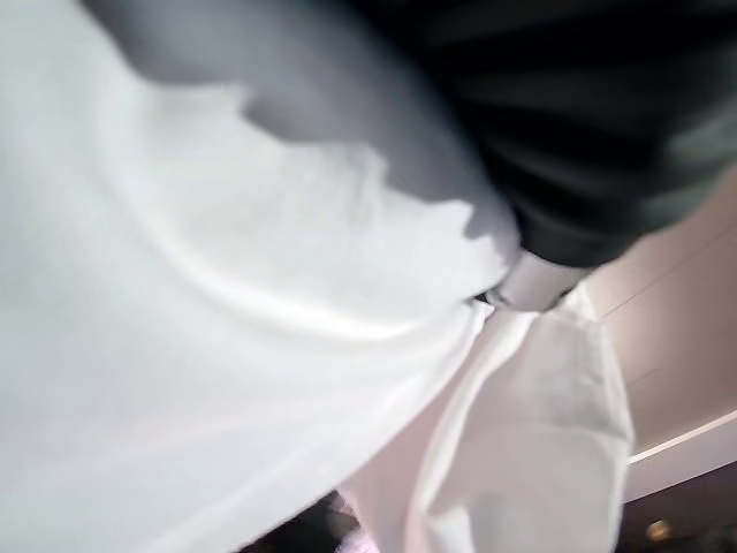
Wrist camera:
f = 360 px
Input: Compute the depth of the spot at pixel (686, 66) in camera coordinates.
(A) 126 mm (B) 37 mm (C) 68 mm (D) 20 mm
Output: C
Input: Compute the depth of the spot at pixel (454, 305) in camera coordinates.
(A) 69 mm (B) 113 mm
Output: B
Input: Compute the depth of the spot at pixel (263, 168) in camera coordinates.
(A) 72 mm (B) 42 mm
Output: A
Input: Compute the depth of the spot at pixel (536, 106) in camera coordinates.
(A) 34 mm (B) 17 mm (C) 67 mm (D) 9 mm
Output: C
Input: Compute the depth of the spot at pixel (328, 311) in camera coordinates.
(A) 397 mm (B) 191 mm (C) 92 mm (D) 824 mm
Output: C
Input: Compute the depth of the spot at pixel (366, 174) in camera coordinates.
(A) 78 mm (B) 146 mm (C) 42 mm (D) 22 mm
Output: A
